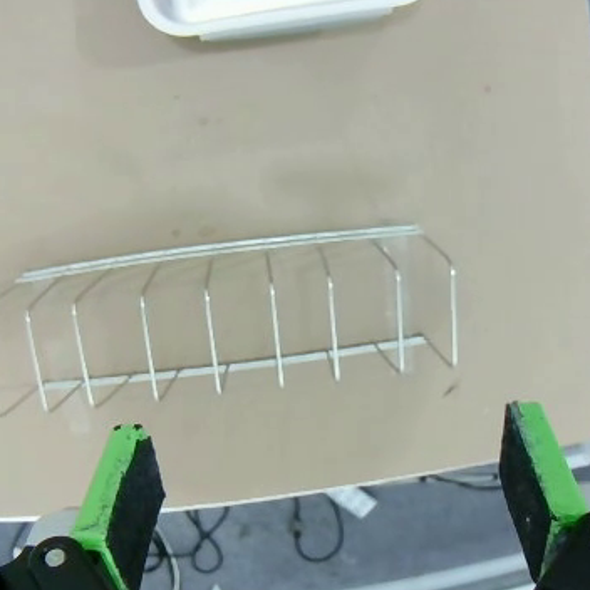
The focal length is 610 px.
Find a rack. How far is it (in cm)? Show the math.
Location: (331, 299)
Opposite edges: (208, 245), (224, 390)
Span in the image = sqrt((224 - 208)**2 + (390 - 245)**2) = 146 px
True span ~ 11.1 cm
Distance from the camera = focal length * true span / span in the image = 610 * 11.1 / 146 = 46.4 cm
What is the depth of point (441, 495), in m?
1.55
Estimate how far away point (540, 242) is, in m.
0.46
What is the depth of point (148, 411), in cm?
45.1
